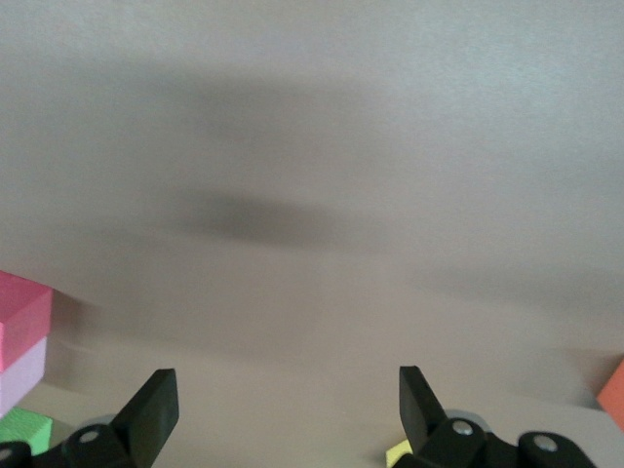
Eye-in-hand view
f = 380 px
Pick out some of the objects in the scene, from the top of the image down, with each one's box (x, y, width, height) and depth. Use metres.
- pink block: [0, 271, 53, 100]; 0.346 m
- pink block: [0, 337, 47, 80]; 0.385 m
- green block: [0, 408, 53, 47]; 0.432 m

